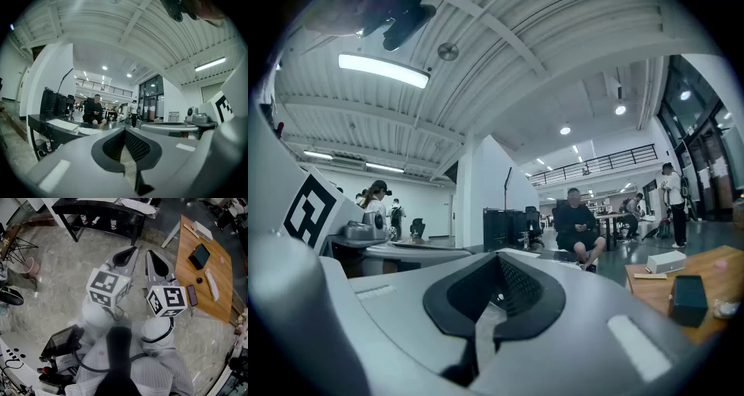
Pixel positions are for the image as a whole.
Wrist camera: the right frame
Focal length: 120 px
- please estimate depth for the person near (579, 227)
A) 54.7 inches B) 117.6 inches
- A)
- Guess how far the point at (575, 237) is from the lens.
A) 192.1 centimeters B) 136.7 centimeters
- B)
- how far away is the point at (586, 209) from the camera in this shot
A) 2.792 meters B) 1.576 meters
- B)
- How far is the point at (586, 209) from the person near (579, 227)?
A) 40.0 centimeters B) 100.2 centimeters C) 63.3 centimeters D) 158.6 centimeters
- A)
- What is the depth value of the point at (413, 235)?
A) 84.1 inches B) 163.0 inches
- A)
